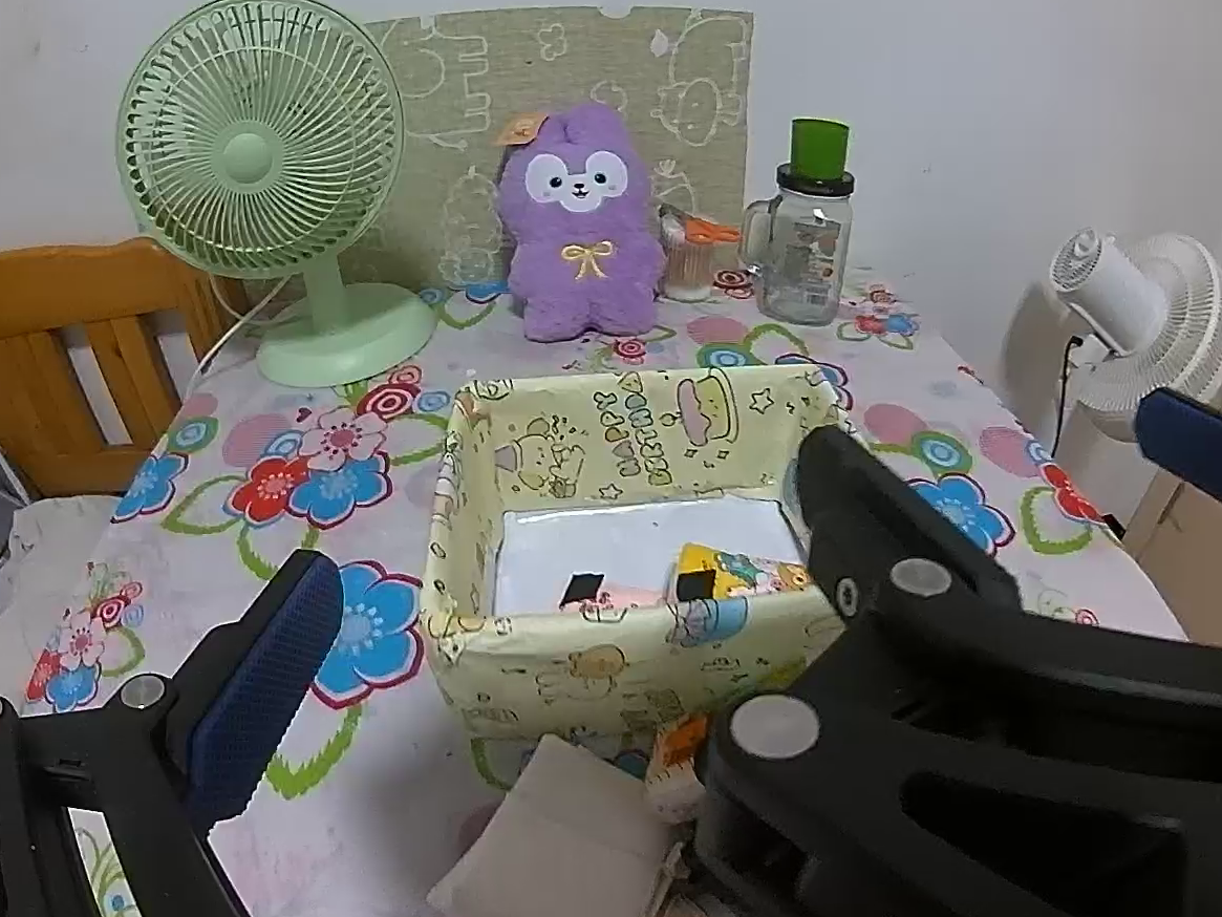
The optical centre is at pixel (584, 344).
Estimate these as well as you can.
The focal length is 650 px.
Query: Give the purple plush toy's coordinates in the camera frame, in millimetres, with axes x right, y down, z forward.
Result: -18, -157, 544
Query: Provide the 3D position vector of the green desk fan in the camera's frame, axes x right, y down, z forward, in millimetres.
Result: -219, -164, 357
